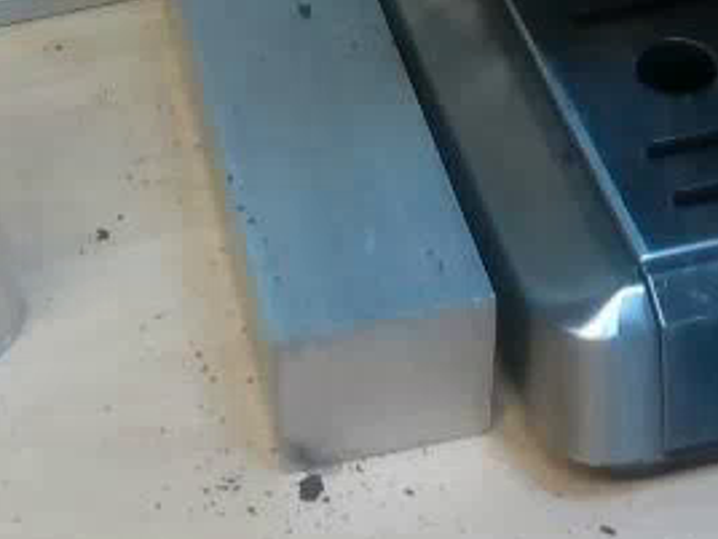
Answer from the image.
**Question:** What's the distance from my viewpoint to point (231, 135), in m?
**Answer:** About 0.389 metres

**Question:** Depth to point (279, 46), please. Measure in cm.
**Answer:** About 41.0 centimetres

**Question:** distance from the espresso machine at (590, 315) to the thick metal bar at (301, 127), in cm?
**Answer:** About 8.6 centimetres

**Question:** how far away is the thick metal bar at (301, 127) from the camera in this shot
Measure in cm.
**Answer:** About 39.1 centimetres

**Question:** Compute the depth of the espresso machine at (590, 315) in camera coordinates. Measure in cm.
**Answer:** About 35.0 centimetres

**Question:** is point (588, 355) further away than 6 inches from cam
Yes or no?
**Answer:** Yes

